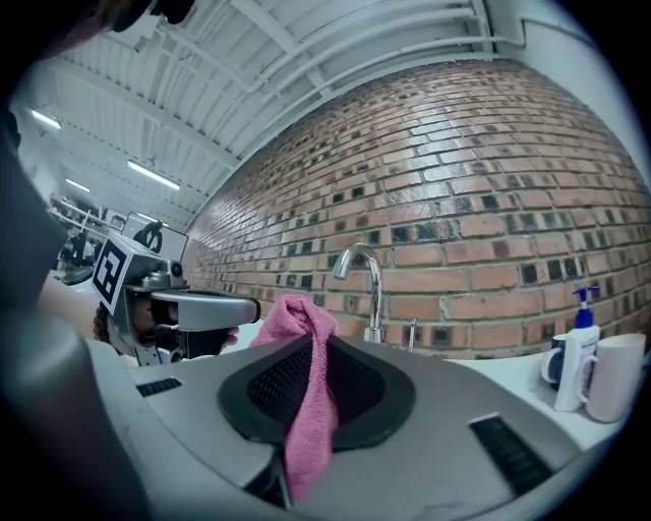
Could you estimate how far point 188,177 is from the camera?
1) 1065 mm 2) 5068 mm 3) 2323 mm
3

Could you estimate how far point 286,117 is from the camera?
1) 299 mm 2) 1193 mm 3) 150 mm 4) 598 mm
2

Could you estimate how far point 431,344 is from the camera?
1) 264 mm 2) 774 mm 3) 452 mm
1

